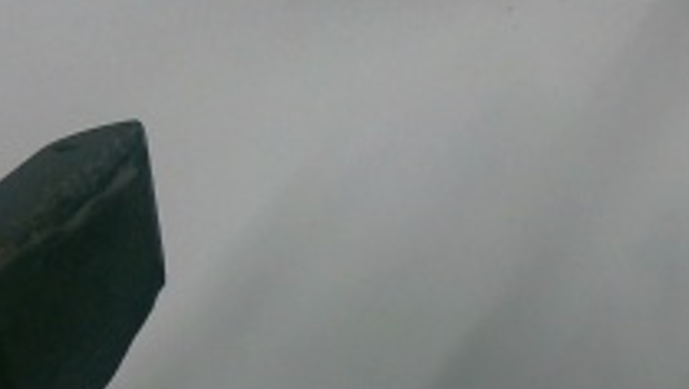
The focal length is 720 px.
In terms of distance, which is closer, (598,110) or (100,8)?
(598,110)

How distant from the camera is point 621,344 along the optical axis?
5.11 inches

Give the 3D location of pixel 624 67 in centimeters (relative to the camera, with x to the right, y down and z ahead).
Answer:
(6.6, -3.0, 16.2)

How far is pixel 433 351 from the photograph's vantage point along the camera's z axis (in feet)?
0.46

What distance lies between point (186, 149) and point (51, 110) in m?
0.05

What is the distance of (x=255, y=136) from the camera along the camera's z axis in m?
0.18

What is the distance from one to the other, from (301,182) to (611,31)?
3.28 inches

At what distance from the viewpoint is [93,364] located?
0.275 ft

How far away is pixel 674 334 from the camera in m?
0.13

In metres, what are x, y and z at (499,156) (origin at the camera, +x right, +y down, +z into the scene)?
(0.035, -0.009, 0.159)

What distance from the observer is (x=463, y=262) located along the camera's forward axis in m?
0.15

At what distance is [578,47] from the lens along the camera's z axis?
16.8 centimetres

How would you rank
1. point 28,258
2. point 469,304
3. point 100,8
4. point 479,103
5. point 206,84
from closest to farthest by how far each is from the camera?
point 28,258 < point 469,304 < point 479,103 < point 206,84 < point 100,8

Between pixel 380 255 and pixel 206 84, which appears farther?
pixel 206 84

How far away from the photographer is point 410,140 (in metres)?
0.17

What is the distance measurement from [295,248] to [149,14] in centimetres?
9.7

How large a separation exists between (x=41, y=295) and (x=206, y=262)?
9.0 cm

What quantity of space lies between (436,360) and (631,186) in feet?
0.18

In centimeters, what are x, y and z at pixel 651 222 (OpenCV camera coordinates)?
(6.2, 0.6, 14.0)

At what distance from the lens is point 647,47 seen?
16.3 cm

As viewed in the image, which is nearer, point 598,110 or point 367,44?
point 598,110

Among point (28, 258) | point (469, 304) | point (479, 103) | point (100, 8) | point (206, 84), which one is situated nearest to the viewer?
point (28, 258)
